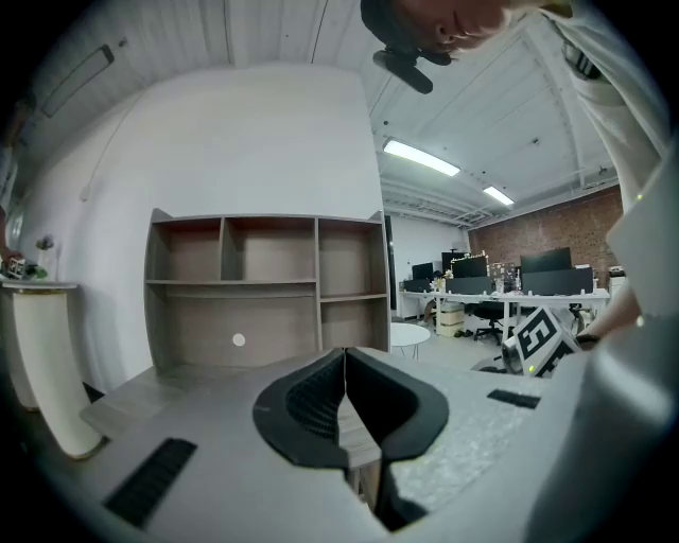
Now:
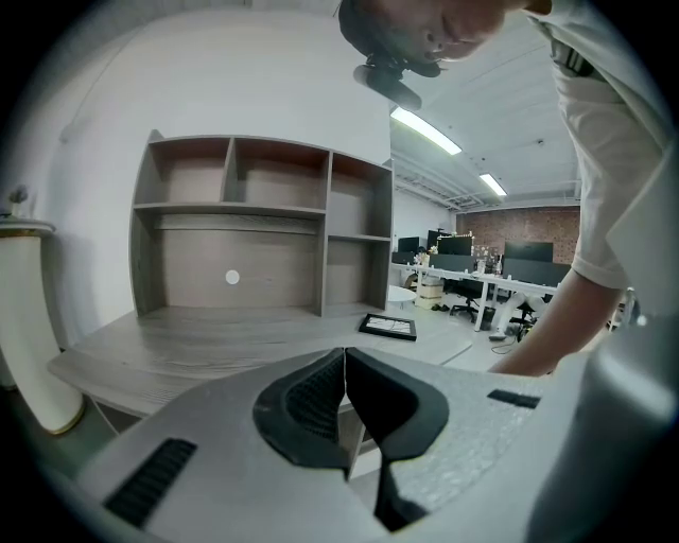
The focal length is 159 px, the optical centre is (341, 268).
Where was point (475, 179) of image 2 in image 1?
[480, 194]
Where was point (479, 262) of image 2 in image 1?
[496, 281]
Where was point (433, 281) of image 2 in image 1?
[452, 307]
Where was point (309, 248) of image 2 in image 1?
[307, 310]
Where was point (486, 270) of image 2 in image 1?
[505, 289]
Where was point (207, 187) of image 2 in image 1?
[209, 260]
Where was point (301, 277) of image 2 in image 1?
[302, 337]
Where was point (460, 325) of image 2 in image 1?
[486, 349]
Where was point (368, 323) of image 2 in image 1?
hidden
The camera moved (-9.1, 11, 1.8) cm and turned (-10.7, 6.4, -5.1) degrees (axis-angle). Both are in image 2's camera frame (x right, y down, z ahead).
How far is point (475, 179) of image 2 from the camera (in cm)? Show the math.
Match in image 1: (480, 194)
Lens distortion: too large to triangulate
Estimated depth ≈ 289.6 cm
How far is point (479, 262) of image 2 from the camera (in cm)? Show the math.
Match in image 1: (496, 281)
Lens distortion: too large to triangulate
Estimated depth ≈ 188.6 cm
